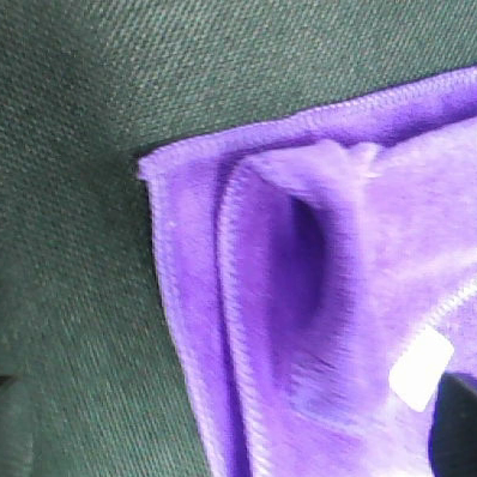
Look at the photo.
the tag at column 418, row 388 side relative to gripper (left/right): Right.
TCP approach offset of the tag at column 418, row 388: 0.060 m.
